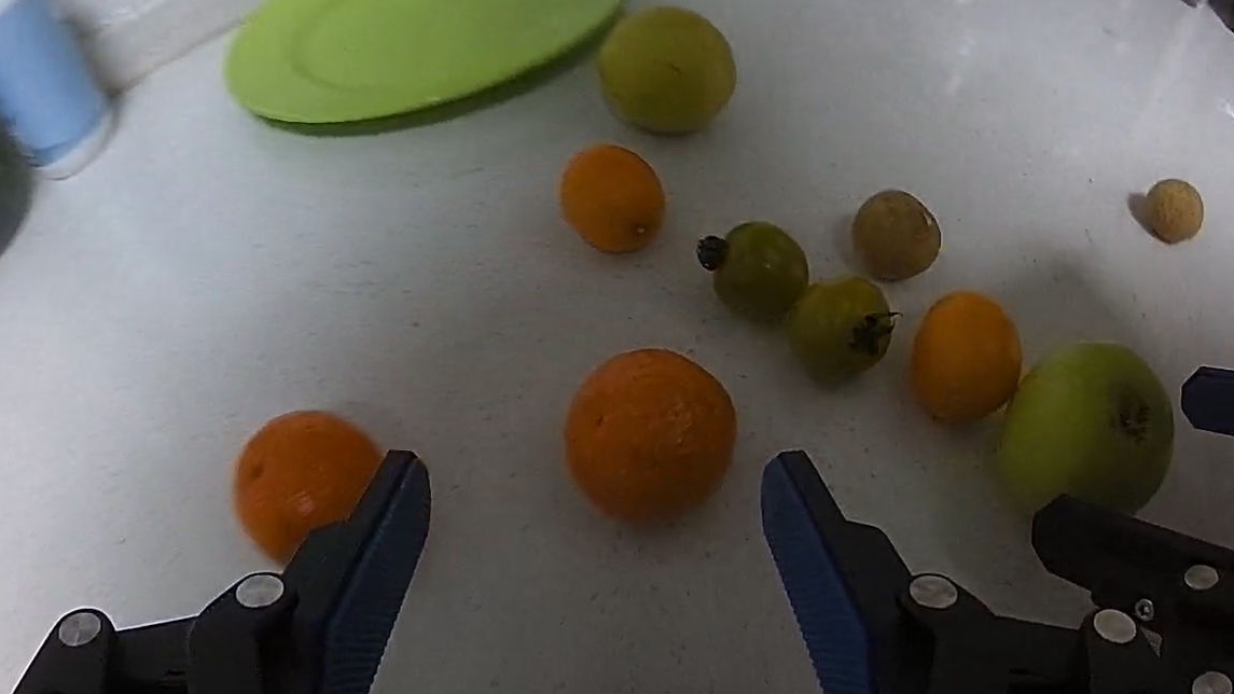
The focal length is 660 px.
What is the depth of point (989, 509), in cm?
15.1
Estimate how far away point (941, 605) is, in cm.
6.9
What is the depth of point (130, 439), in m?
0.184
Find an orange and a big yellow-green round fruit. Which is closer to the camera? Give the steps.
Orange: pixel (647, 425), depth ≈ 13.9 cm
Big yellow-green round fruit: pixel (665, 65), depth ≈ 22.1 cm
Depths: 13.9 < 22.1
Answer: orange
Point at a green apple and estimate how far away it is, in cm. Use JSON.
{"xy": [1090, 415], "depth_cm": 11.8}
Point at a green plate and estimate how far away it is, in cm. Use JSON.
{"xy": [426, 16], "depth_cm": 32.9}
